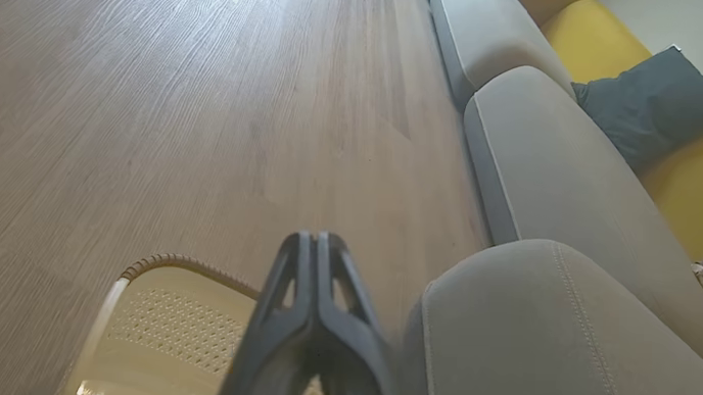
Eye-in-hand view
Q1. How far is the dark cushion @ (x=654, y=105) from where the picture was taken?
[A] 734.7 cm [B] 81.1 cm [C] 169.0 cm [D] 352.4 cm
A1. [C] 169.0 cm

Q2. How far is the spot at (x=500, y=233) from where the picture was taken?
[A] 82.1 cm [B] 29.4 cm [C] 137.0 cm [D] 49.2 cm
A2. [C] 137.0 cm

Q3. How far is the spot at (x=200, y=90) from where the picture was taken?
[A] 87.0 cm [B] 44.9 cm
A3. [A] 87.0 cm

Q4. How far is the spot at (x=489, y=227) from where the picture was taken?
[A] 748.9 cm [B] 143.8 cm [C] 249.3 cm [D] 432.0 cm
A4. [B] 143.8 cm

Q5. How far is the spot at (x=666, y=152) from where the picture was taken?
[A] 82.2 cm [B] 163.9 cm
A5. [B] 163.9 cm

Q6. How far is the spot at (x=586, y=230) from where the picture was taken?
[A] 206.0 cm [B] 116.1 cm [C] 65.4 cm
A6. [B] 116.1 cm

